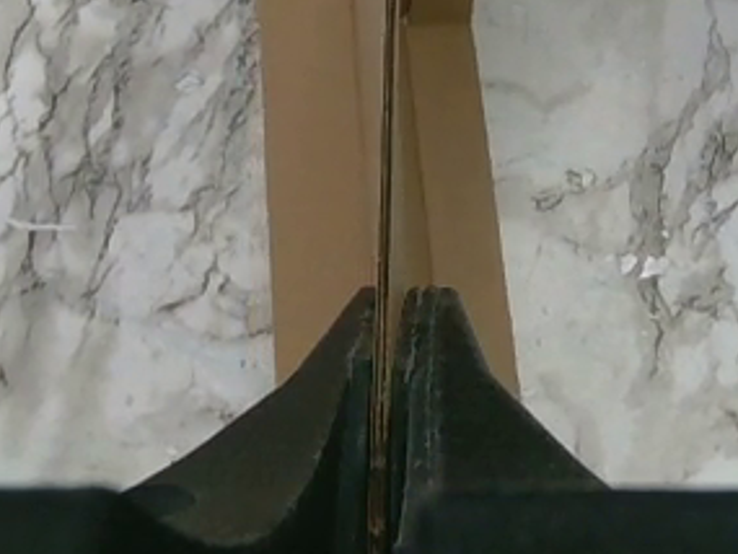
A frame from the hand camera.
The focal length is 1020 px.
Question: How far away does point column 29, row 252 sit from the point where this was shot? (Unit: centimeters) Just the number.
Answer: 39.3

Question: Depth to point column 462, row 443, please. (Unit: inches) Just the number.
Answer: 3.5

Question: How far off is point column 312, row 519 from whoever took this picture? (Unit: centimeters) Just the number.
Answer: 7.2

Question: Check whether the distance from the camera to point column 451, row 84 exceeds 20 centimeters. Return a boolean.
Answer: true

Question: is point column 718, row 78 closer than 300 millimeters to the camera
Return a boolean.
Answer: false

